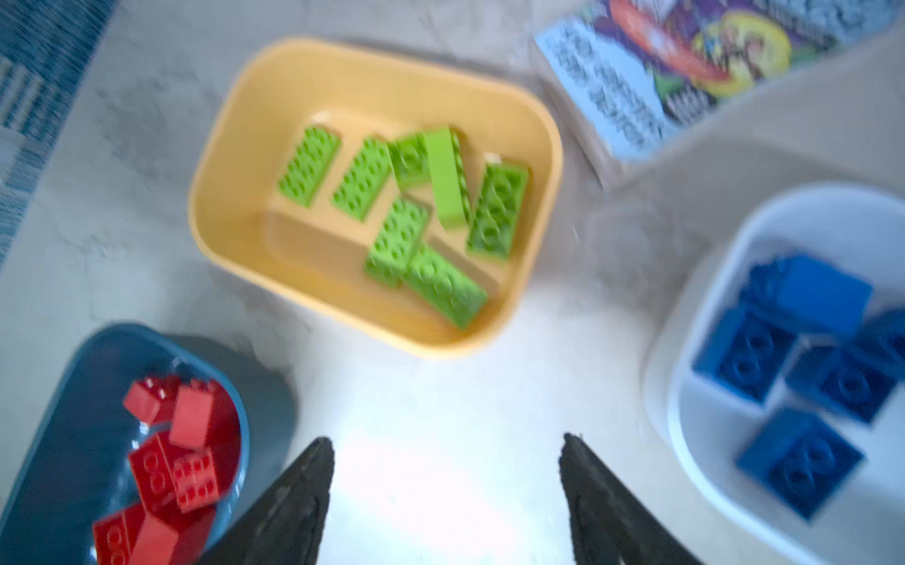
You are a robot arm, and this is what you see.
To push the lime green lego seen at (x=306, y=171) off the nearer of the photo's left and right edges, which side of it do I poke, right or left? Format: JSON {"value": "right"}
Which of the lime green lego seen at (x=306, y=171) or the lime green rectangular plastic brick seen at (x=435, y=279) leaves more empty space between itself and the bottom of the image? Format: JSON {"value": "the lime green lego"}
